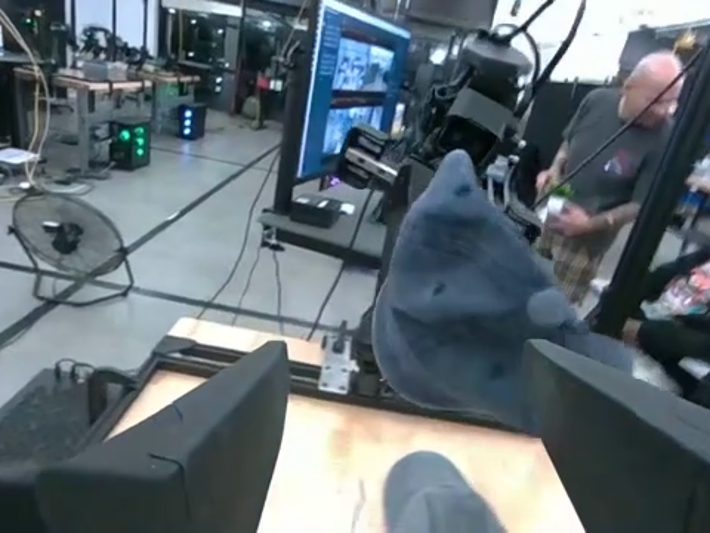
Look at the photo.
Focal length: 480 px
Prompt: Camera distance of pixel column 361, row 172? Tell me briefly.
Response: From where the picture was taken, pixel column 361, row 172 is about 43.4 cm away.

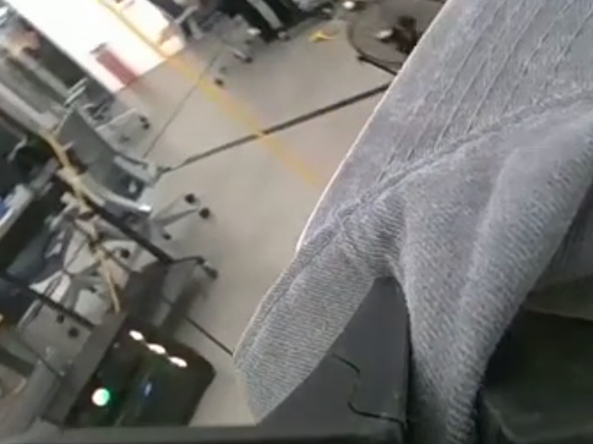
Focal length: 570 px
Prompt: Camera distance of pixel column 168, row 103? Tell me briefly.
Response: From where the picture was taken, pixel column 168, row 103 is about 598.5 cm away.

